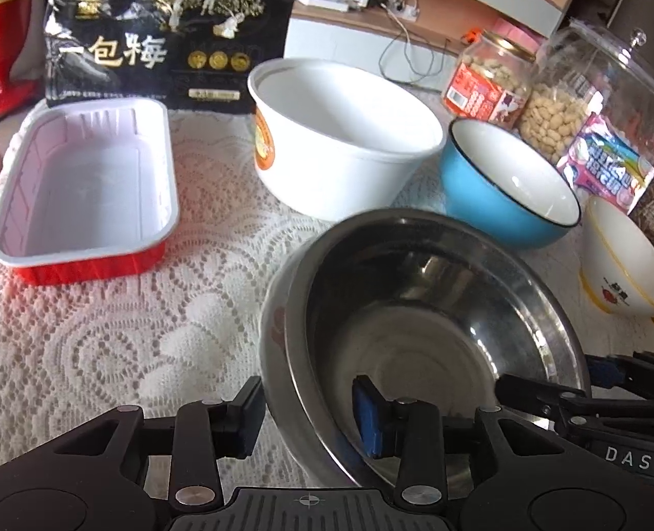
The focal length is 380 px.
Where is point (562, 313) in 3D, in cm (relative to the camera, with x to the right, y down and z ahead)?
(13.1, 2.4, 18.2)

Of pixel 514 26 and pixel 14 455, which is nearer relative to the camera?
pixel 14 455

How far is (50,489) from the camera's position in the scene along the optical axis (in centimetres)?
4.8

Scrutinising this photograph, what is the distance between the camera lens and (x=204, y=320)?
0.203m

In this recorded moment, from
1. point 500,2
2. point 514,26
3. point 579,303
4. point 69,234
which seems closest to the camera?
point 69,234

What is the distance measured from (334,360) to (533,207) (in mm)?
276

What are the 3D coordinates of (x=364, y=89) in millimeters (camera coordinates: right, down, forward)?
(34, -156, 313)

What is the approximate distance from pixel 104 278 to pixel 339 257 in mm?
136

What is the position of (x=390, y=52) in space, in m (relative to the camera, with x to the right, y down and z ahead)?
(0.302, -0.984, 1.561)

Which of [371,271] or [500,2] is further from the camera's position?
[500,2]

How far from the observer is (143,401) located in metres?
0.164

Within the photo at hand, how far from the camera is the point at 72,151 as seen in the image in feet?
0.856

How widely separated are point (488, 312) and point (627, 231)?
309 millimetres

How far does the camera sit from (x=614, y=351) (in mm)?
295

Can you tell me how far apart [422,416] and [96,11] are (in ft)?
1.256

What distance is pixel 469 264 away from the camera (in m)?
0.208

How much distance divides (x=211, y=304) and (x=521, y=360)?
0.590 feet

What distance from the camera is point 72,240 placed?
0.209 meters

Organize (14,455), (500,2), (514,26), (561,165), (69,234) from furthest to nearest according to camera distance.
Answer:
1. (514,26)
2. (500,2)
3. (561,165)
4. (69,234)
5. (14,455)

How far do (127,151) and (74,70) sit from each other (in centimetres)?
11.8

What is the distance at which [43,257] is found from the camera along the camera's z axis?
15.7 centimetres

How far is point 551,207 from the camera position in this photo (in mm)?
320
